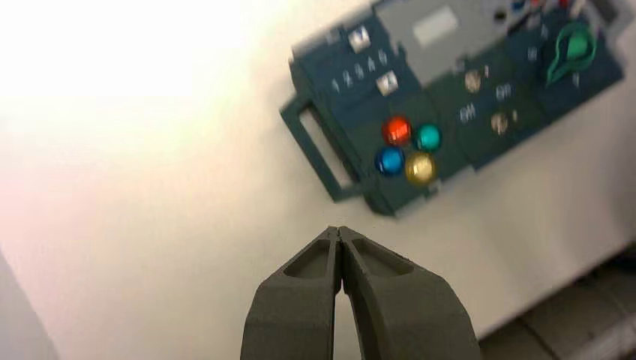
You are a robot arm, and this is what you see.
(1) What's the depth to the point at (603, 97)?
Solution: approximately 17.1 in
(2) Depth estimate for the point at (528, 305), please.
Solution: approximately 16.7 in
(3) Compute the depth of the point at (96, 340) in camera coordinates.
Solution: approximately 16.9 in
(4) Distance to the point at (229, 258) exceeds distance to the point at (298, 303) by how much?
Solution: approximately 14.0 in
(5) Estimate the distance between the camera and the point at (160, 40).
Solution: approximately 17.4 in
